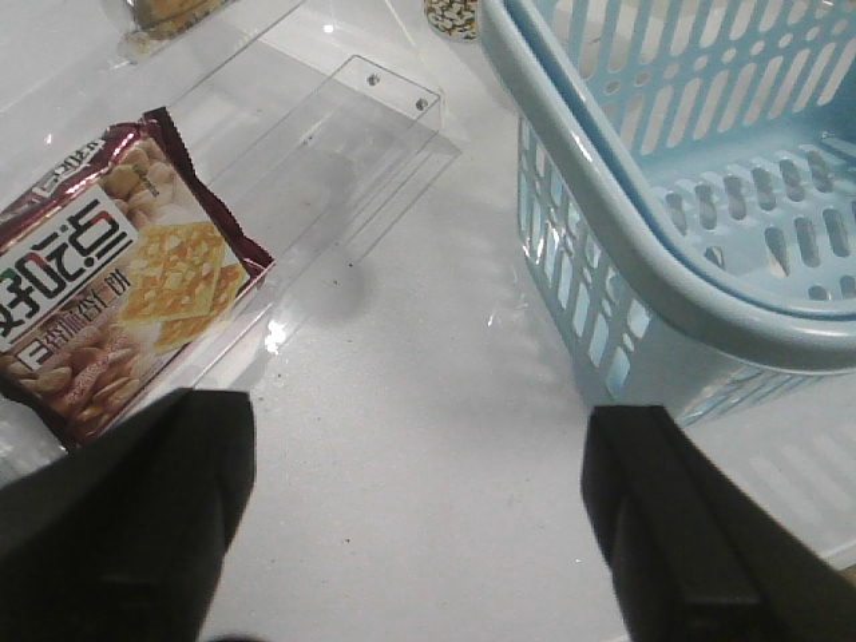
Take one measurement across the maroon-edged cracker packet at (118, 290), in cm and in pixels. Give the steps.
True size ≈ 11.0 cm
Edge pixels: (32, 187), (173, 357)
Size in the image = √((173 − 32)² + (357 − 187)²) = 221 px
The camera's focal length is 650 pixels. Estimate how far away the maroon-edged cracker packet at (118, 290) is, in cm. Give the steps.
Depth = focal length × true size / size in the image = 650 × 11.0 / 221 = 32.4 cm
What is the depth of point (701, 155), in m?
0.449
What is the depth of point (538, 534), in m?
0.339
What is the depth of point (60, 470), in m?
0.081
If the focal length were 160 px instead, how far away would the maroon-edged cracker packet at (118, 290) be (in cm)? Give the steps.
Depth = focal length × true size / size in the image = 160 × 11.0 / 221 = 8.0 cm
